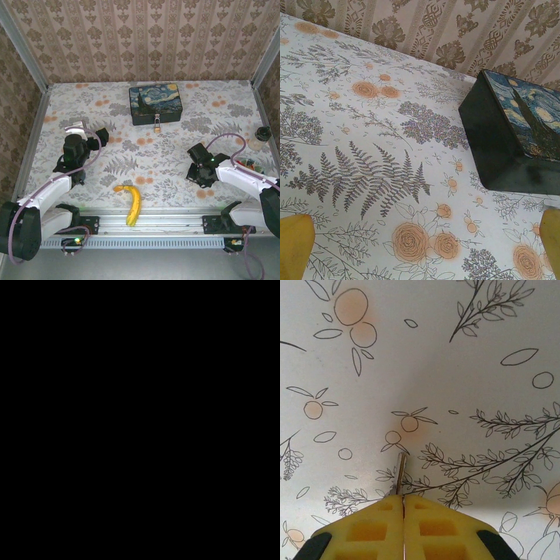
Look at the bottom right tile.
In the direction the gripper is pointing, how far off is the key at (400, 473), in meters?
0.007 meters
